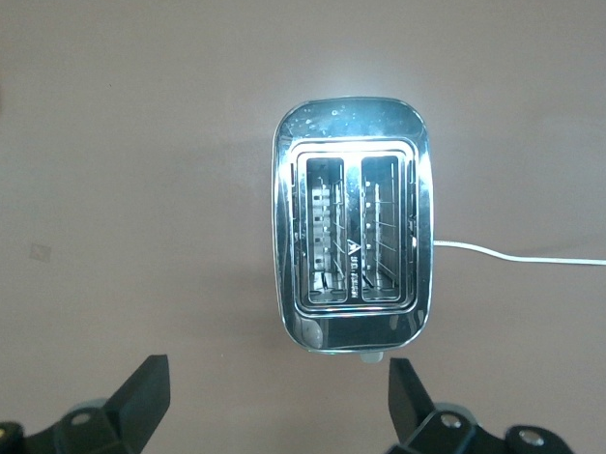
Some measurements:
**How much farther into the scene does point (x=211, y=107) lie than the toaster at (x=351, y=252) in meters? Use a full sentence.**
In this image, point (x=211, y=107) is behind the toaster at (x=351, y=252) by roughly 0.166 m.

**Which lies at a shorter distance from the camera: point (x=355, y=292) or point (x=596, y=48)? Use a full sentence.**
For point (x=355, y=292) versus point (x=596, y=48), closer to the camera is point (x=355, y=292).

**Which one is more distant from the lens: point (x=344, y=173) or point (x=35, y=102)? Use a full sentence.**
In this photo, of point (x=344, y=173) and point (x=35, y=102), the more distant one is point (x=35, y=102).

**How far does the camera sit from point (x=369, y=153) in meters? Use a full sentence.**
From where the picture was taken, point (x=369, y=153) is about 0.351 m away.

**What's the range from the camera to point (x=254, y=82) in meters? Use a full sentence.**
The distance between the lens and point (x=254, y=82) is 0.523 m.

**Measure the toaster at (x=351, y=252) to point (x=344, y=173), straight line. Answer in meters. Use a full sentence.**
In the real scene, the toaster at (x=351, y=252) and point (x=344, y=173) are separated by 0.076 m, point to point.

